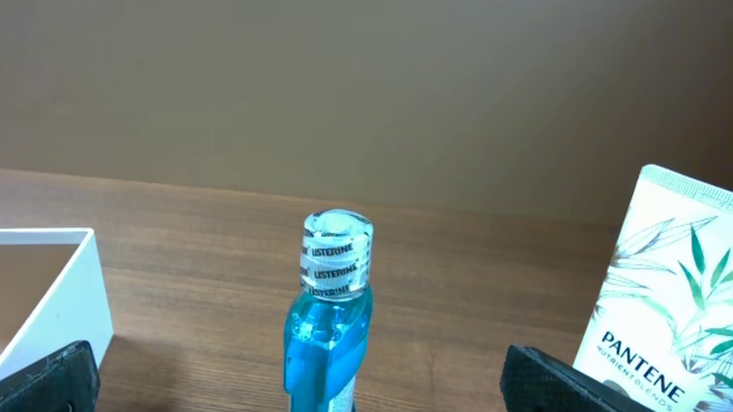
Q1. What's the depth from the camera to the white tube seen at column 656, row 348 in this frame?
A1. 15.8 cm.

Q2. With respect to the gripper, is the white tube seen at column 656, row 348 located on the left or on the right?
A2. Right.

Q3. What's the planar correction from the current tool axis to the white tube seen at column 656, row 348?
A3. Right: 13.0 cm, down: 4.2 cm.

